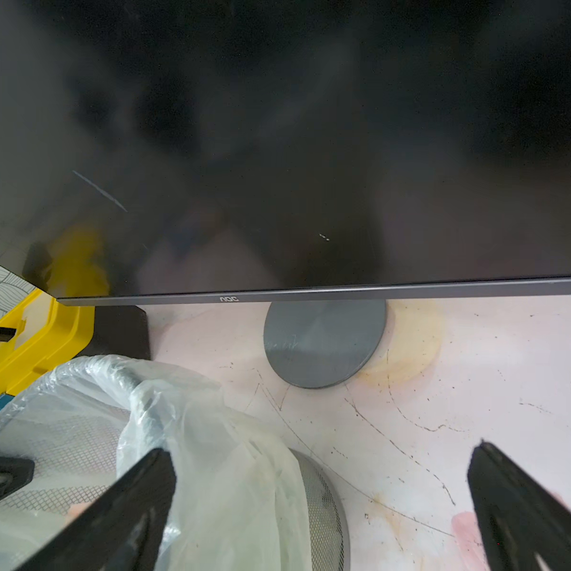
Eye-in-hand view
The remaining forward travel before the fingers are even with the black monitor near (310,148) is 11.3 cm.
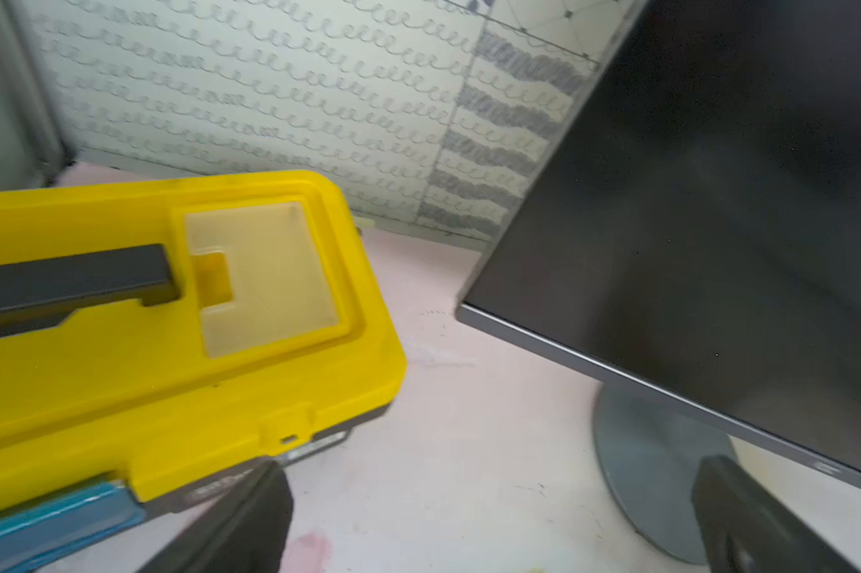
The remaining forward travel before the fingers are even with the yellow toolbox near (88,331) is 10.4 cm.
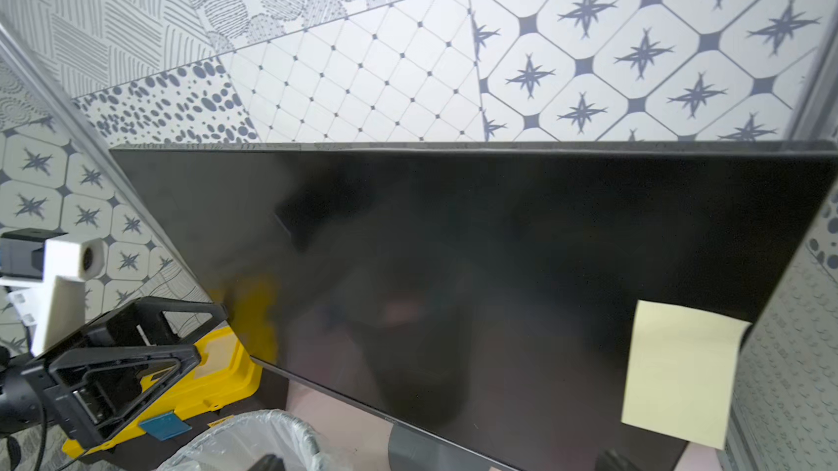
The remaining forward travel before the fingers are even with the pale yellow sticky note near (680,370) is 9.2 cm.
